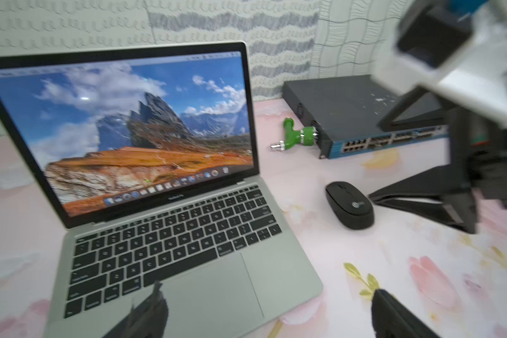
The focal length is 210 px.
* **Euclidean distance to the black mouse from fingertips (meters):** 0.28
